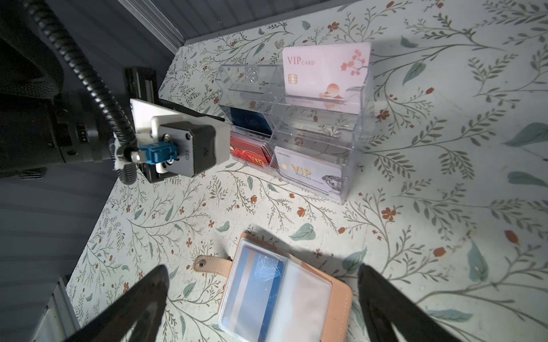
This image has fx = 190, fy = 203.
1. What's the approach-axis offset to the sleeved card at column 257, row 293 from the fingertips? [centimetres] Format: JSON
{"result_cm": 7.7}
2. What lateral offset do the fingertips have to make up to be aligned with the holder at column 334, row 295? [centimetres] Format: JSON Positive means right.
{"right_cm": 6.9}
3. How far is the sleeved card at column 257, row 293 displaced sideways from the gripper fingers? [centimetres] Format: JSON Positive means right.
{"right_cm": -0.5}
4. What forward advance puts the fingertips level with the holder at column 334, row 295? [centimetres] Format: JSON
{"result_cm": 4.8}
